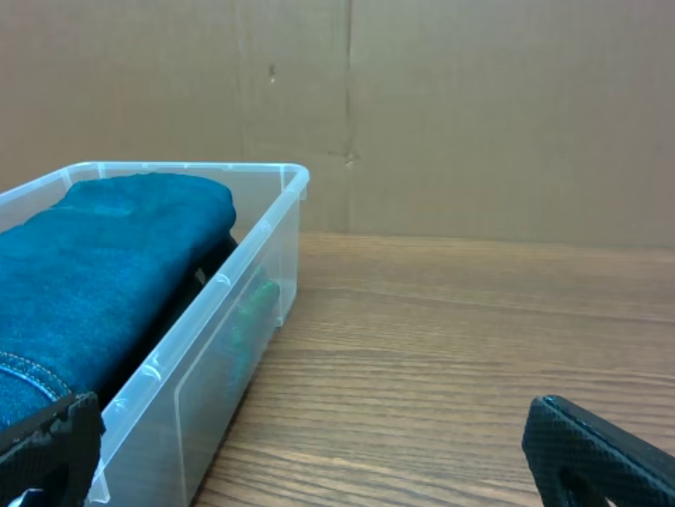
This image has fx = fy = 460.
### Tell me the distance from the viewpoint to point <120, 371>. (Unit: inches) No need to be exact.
About 10 in from the camera.

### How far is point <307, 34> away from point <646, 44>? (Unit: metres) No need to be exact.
It's about 0.38 m.

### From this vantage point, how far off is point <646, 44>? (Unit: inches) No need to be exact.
Maybe 20 in.

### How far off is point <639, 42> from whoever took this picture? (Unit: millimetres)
Its depth is about 512 mm.

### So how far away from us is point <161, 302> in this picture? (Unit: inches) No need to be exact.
Roughly 11 in.

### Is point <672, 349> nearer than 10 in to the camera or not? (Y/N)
N

